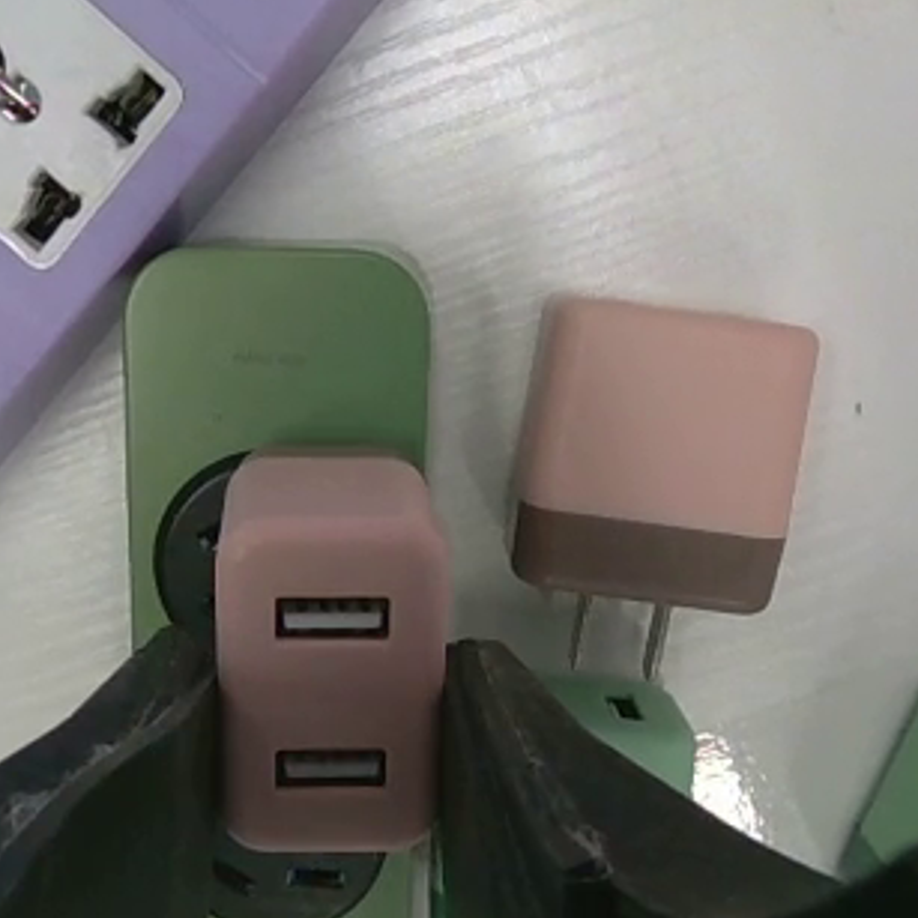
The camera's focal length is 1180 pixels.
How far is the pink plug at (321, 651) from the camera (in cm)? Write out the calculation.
Real size ≈ 2.5 cm
Edges: (219, 651), (444, 651)
Size in pixels = 444 - 219 = 225 px
Distance = focal length · real size / size in pixels = 1180 · 2.5 / 225 = 13.1 cm
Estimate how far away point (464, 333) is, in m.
0.198
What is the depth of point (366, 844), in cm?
13.6
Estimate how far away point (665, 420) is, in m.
0.173
